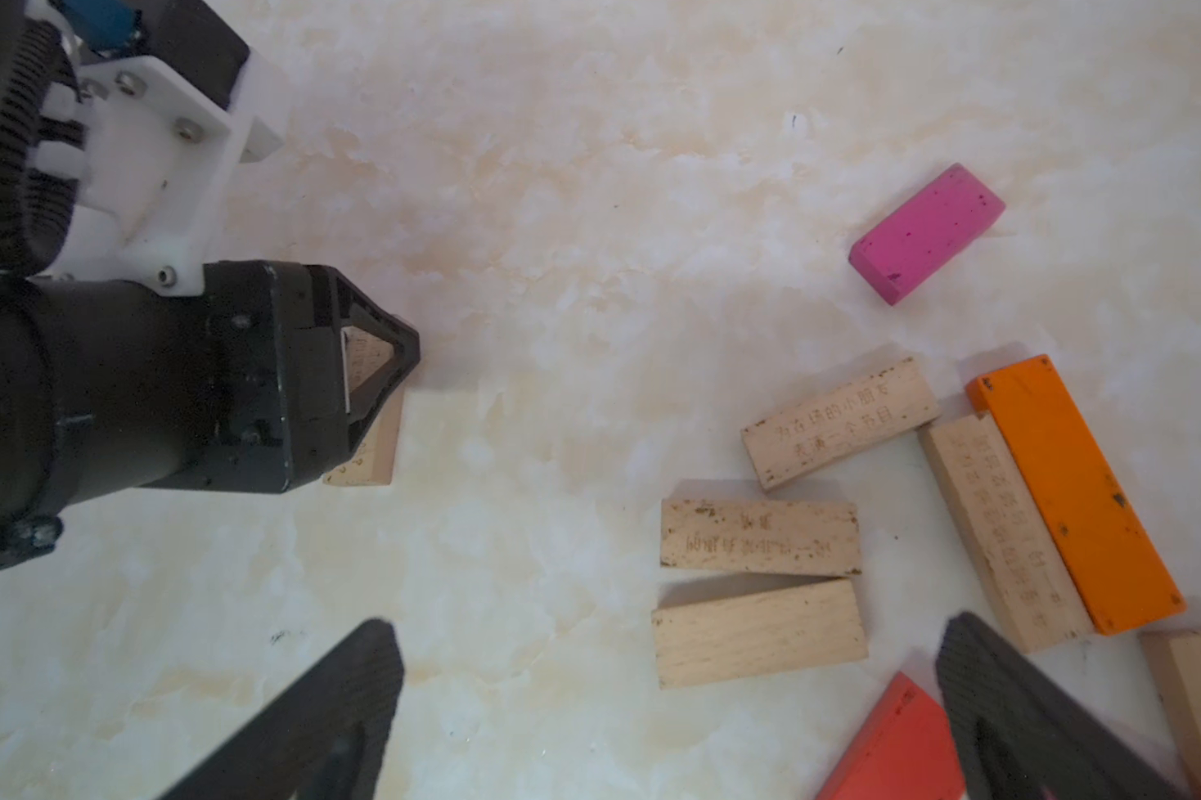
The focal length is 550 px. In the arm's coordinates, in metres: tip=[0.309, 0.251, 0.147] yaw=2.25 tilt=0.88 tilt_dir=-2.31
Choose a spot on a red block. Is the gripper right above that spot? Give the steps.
Red block: at (892, 761)
Spot straight below the gripper: (720, 617)
Error right in the image ≈ 0.055 m
Error up in the image ≈ -0.040 m
Image right, in the arm's axes = (cos(yaw), sin(yaw)) = (cos(2.25), sin(2.25)) = (-0.628, 0.778)
Image up, in the arm's axes = (-sin(yaw), cos(yaw)) = (-0.778, -0.628)
Move = error right × image right + error up × image up = 0.055 × (-0.628, 0.778) + (-0.040) × (-0.778, -0.628) = (-0.003, 0.068) m
New position = tip + move = (0.309, 0.251) + (-0.003, 0.068) = (0.306, 0.319) m
Distance to move = √((-0.003)² + 0.068²) = 0.068 m
Lined up (within 0.02 m)? 0.068 ≥ 0.02, so no
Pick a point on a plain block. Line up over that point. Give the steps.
Plain block: at (762, 631)
Spot straight below the gripper: (720, 617)
Error right in the image ≈ 0.015 m
Error up in the image ≈ -0.004 m
Image right, in the arm's axes = (cos(yaw), sin(yaw)) = (cos(2.25), sin(2.25)) = (-0.628, 0.778)
Image up, in the arm's axes = (-sin(yaw), cos(yaw)) = (-0.778, -0.628)
Move = error right × image right + error up × image up = 0.015 × (-0.628, 0.778) + (-0.004) × (-0.778, -0.628) = (-0.006, 0.014) m
New position = tip + move = (0.309, 0.251) + (-0.006, 0.014) = (0.303, 0.265) m
Distance to move = √((-0.006)² + 0.014²) = 0.015 m
Lined up before the move (within 0.02 m)? 0.015 < 0.02, so yes
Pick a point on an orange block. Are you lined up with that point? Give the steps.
Orange block: at (1077, 496)
Spot straight below the gripper: (720, 617)
Error right in the image ≈ 0.129 m
Error up in the image ≈ 0.039 m
Image right, in the arm's axes = (cos(yaw), sin(yaw)) = (cos(2.25), sin(2.25)) = (-0.628, 0.778)
Image up, in the arm's axes = (-sin(yaw), cos(yaw)) = (-0.778, -0.628)
Move = error right × image right + error up × image up = 0.129 × (-0.628, 0.778) + 0.039 × (-0.778, -0.628) = (-0.111, 0.076) m
New position = tip + move = (0.309, 0.251) + (-0.111, 0.076) = (0.198, 0.327) m
Distance to move = √((-0.111)² + 0.076²) = 0.135 m
Lined up (within 0.02 m)? 0.135 ≥ 0.02, so no
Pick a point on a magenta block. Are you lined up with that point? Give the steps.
Magenta block: at (925, 234)
Spot straight below the gripper: (720, 617)
Error right in the image ≈ 0.094 m
Error up in the image ≈ 0.142 m
Image right, in the arm's axes = (cos(yaw), sin(yaw)) = (cos(2.25), sin(2.25)) = (-0.628, 0.778)
Image up, in the arm's axes = (-sin(yaw), cos(yaw)) = (-0.778, -0.628)
Move = error right × image right + error up × image up = 0.094 × (-0.628, 0.778) + 0.142 × (-0.778, -0.628) = (-0.170, -0.016) m
New position = tip + move = (0.309, 0.251) + (-0.170, -0.016) = (0.139, 0.235) m
Distance to move = √((-0.170)² + (-0.016)²) = 0.171 m
Lined up (within 0.02 m)? 0.171 ≥ 0.02, so no
